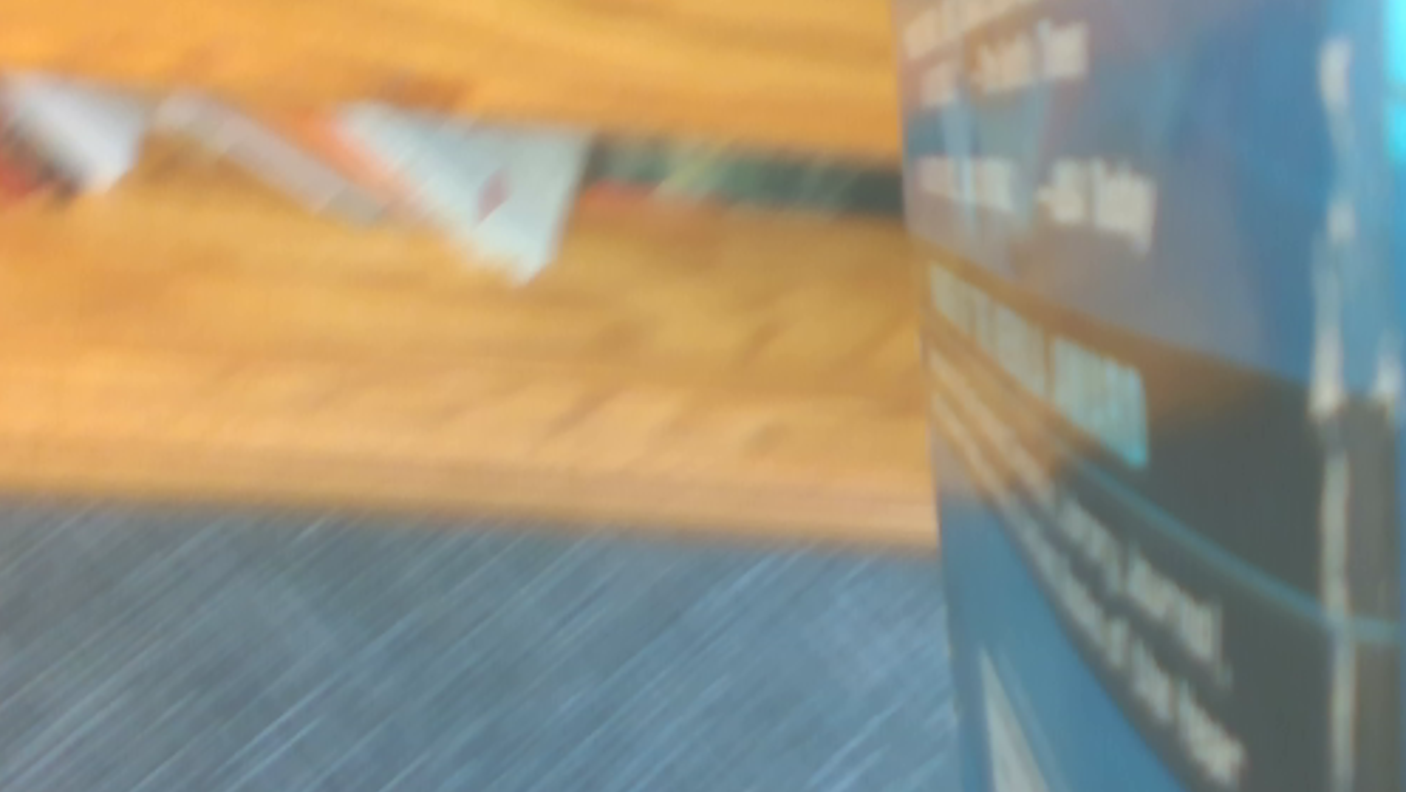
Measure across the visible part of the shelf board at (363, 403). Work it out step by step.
True span ≈ 17.3 cm
Endpoints: (357, 505), (374, 231)
Span in pixels = √((374 - 357)² + (505 - 231)²) = 275 px
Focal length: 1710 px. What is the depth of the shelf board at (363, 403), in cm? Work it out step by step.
Distance = focal length · true span / span in pixels = 1710 · 17.3 / 275 = 107.6 cm
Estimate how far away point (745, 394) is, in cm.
109.4
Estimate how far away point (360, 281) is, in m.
1.072
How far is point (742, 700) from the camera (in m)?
1.115
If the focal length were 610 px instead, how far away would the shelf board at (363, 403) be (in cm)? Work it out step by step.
Distance = focal length · true span / span in pixels = 610 · 17.3 / 275 = 38.4 cm
